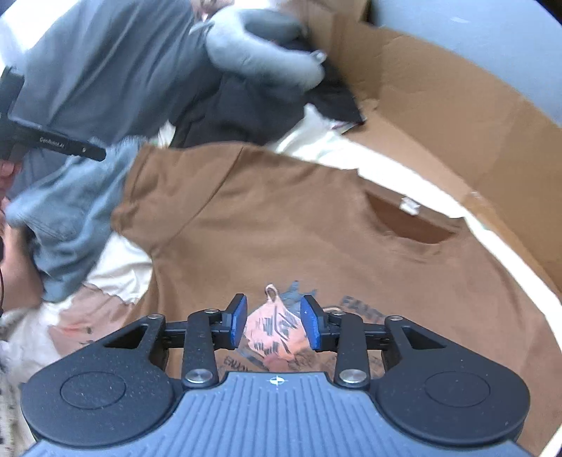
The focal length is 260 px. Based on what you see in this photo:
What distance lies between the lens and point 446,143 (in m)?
0.420

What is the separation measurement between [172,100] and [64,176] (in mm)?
280

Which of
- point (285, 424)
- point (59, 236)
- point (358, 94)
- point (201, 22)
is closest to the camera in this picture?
point (285, 424)

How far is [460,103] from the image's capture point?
0.340m

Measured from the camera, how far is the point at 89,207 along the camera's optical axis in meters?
0.368

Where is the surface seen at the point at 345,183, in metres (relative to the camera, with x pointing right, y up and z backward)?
(0.106, 0.091, -0.402)

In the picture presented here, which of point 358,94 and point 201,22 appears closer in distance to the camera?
point 201,22

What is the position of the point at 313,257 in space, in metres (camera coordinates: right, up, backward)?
(0.046, -0.023, -0.344)

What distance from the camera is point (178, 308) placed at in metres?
0.322

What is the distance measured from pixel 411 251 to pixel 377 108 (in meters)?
0.399

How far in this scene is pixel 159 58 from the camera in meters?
0.406

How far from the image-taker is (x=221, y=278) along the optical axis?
33.9 cm

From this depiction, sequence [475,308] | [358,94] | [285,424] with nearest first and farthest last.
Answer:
[285,424], [475,308], [358,94]

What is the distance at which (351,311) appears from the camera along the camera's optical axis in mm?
302

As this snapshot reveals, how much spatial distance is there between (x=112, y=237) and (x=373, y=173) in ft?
1.514

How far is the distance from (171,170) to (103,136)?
0.740 feet

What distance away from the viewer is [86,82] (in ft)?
1.154

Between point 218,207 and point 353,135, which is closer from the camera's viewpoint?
point 218,207

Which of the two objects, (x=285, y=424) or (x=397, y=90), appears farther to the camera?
(x=397, y=90)

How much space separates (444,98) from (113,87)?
665 millimetres

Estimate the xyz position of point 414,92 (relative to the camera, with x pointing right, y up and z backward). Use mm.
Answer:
(278, 304, -423)

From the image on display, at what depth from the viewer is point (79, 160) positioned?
40.7 cm

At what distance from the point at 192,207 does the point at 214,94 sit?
0.247 m
